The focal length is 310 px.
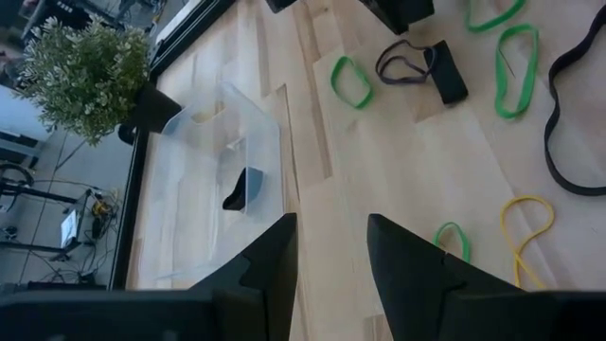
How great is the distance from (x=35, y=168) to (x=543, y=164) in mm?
5695

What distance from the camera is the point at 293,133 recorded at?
35.6 cm

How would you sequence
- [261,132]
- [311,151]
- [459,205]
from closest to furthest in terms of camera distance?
[459,205] < [311,151] < [261,132]

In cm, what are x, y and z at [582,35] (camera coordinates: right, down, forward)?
(18.7, -9.3, 20.6)

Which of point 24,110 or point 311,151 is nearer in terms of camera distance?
point 311,151

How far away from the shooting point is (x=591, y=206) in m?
0.18

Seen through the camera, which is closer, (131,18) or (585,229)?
(585,229)

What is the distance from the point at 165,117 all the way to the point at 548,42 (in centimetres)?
53.0

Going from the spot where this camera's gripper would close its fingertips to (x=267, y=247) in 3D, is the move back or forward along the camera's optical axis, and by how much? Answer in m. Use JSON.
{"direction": "back", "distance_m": 0.032}

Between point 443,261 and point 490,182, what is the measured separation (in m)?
0.17

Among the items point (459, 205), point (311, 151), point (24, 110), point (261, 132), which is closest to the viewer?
point (459, 205)

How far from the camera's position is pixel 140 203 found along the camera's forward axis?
1.803 feet

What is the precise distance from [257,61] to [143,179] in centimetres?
31.8

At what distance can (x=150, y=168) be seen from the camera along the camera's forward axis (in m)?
0.57

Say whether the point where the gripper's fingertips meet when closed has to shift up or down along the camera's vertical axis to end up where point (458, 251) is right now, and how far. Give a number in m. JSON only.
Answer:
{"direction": "down", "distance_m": 0.035}

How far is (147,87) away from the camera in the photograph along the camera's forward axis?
506mm

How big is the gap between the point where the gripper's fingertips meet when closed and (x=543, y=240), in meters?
0.15

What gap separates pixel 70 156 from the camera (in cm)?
404.9

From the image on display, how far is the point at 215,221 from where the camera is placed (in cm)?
39.5

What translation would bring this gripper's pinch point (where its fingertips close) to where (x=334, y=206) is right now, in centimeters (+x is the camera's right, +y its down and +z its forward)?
(1.7, 1.2, 17.8)

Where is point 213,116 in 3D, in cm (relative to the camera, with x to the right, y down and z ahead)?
(-14.5, -8.9, 48.4)

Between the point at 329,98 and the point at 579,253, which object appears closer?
the point at 579,253

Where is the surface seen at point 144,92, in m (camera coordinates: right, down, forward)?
(-0.264, -0.132, 0.498)

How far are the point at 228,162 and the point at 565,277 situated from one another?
0.36 metres

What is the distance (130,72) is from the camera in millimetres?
449

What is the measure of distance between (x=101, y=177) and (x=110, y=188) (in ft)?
1.12

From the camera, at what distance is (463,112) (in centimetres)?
24.0
